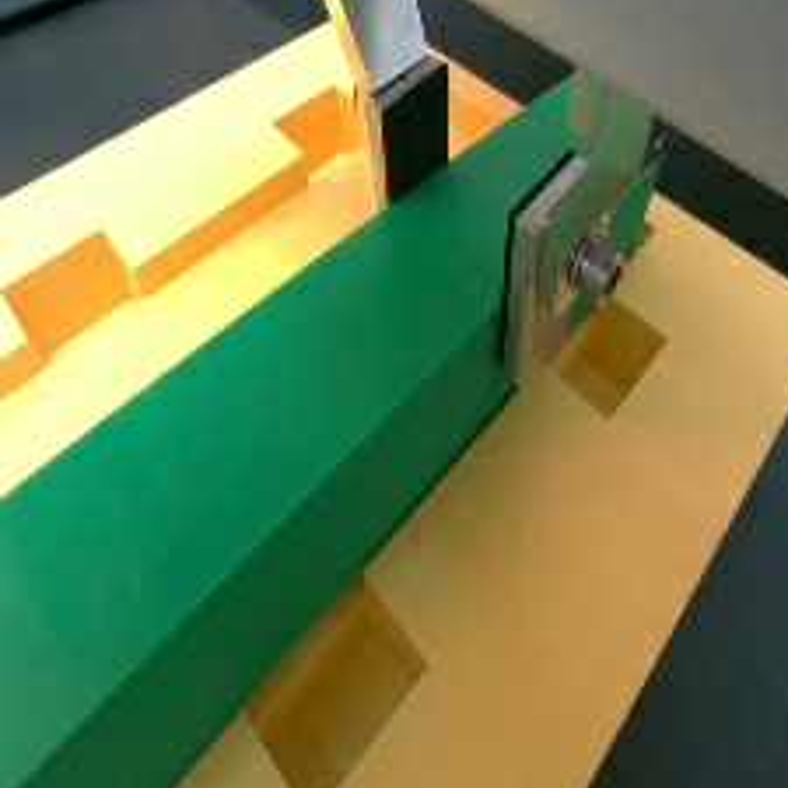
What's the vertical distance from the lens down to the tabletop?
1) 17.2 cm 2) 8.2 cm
1
